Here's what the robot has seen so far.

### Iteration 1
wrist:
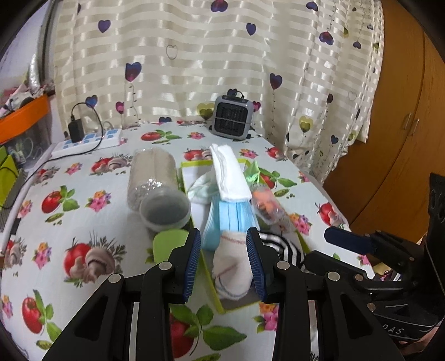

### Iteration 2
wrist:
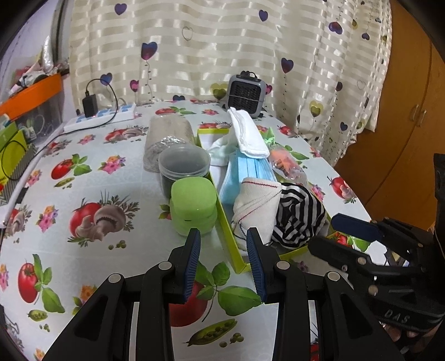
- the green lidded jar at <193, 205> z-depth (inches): 6.6
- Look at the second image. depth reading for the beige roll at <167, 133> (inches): 9.9
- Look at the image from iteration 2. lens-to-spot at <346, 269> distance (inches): 3.4
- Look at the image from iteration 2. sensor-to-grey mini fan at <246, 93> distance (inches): 18.3
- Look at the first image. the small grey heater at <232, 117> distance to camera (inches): 19.0
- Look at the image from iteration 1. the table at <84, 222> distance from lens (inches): 9.0
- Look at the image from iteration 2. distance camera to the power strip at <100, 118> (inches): 15.2
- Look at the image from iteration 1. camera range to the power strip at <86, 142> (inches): 15.0
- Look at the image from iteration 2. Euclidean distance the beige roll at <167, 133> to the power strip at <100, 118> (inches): 13.0
